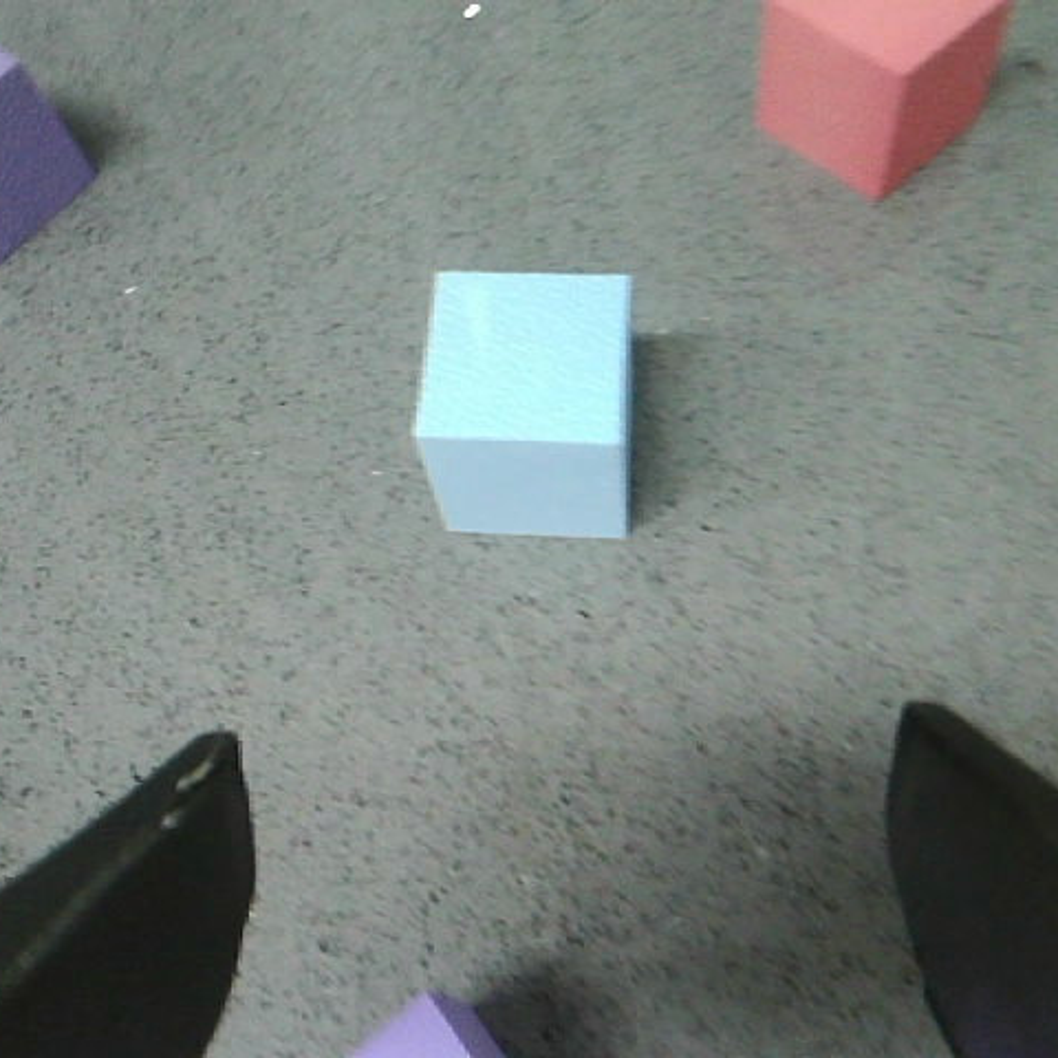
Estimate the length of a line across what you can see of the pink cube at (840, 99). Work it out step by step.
Physical size ≈ 8.4 cm
Opposite edges: (759, 99), (984, 99)
Size in the image = 984 − 759 = 225 px
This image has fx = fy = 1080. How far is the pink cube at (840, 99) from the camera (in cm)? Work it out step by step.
Distance = focal length × physical size / size in the image = 1080 × 8.4 / 225 = 40.3 cm
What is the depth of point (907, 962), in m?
0.292
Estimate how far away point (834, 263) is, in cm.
40.2
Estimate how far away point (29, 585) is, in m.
0.365
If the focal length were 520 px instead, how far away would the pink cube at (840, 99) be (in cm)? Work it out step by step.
Distance = focal length × physical size / size in the image = 520 × 8.4 / 225 = 19.4 cm
